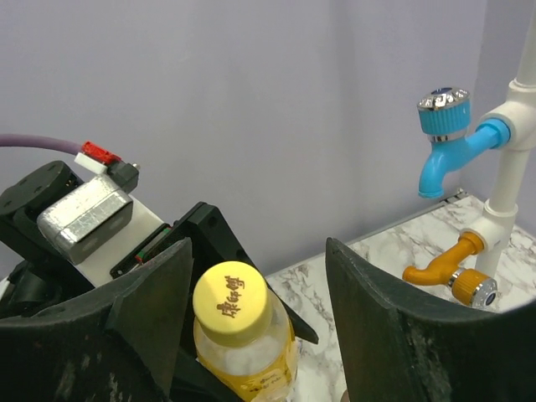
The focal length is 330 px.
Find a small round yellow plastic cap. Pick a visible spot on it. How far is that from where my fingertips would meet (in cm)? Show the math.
Where the fingertips would meet: pixel (257, 246), depth ~ 14.9 cm
Small round yellow plastic cap: pixel (231, 297), depth ~ 12.3 cm
Ahead = object depth - fingertip depth = 12.3 - 14.9 = -2.6 cm
Right of the fingertips ~ -0.9 cm
Down from the fingertips ~ 1.6 cm
Total distance = sqrt(ahead**2 + right**2 + down**2) = sqrt((-2.6)**2 + (-0.9)**2 + 1.6**2) = 3.2 cm
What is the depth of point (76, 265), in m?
0.185
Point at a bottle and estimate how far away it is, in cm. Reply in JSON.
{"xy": [246, 345], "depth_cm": 12.8}
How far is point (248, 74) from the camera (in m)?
0.536
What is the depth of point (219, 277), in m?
0.128
